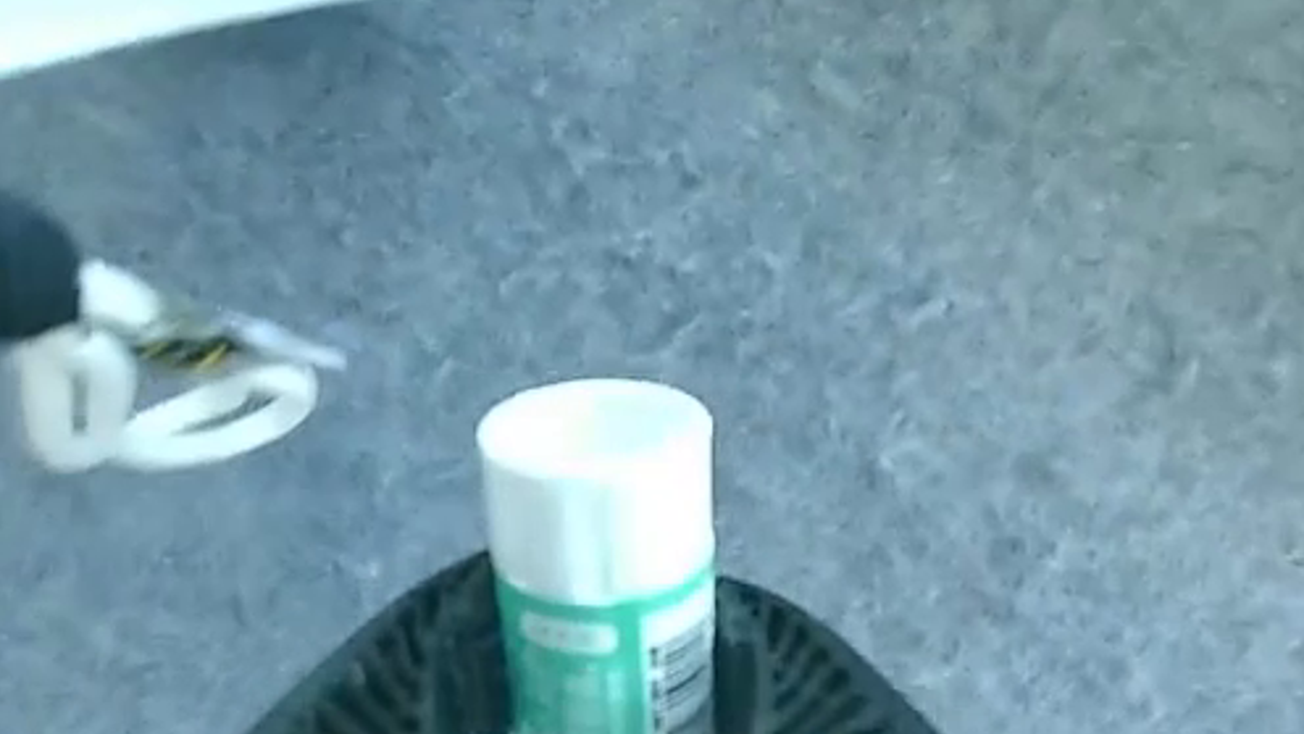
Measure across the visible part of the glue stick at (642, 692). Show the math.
Real size ≈ 2.0 cm
Endpoints: (511, 696), (713, 690)
Size in pixels = √((713 - 511)² + (696 - 690)²) = 202 px
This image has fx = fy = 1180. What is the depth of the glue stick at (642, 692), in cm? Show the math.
Distance from the camera = focal length · real size / size in pixels = 1180 · 2.0 / 202 = 11.7 cm
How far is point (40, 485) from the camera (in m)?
0.290
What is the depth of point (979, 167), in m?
0.287
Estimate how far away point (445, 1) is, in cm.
28.9
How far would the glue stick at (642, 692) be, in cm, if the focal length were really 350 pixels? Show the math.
Distance from the camera = focal length · real size / size in pixels = 350 · 2.0 / 202 = 3.5 cm
